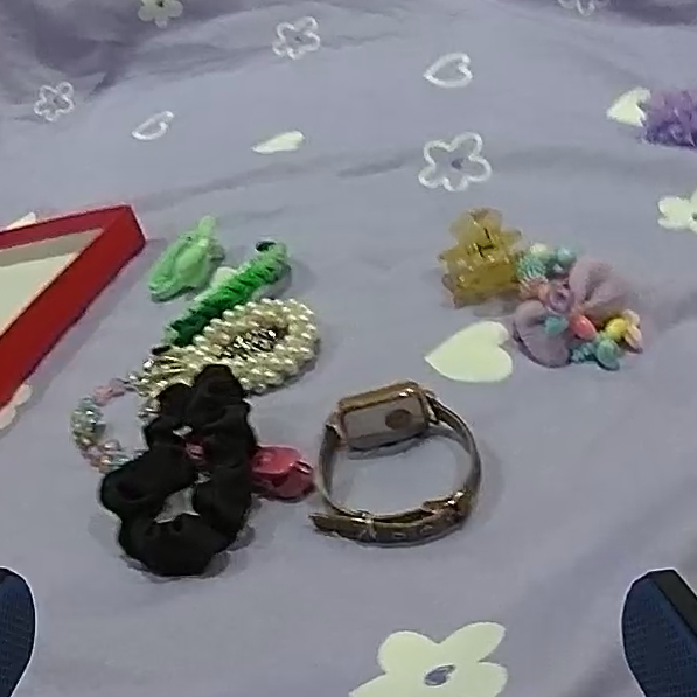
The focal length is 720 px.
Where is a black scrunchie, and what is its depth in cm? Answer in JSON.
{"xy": [203, 411], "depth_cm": 26.9}
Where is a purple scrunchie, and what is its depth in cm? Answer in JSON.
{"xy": [592, 290], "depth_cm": 27.9}
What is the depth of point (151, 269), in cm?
43.9
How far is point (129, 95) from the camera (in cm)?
61.4
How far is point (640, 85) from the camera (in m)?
0.438
